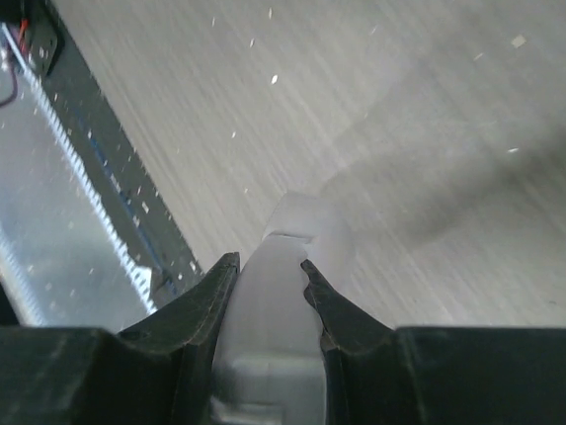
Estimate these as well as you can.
What is the true 3D distance from the point at (429, 269) to the point at (302, 256) (cm)? Leave out the unit. 15.1
How far into the scene is the point at (429, 269), counting from the camera (cm)? Leave out the unit. 26.2
What's the distance to the point at (219, 281) from the camera position (cm)? Leave out the unit. 11.4
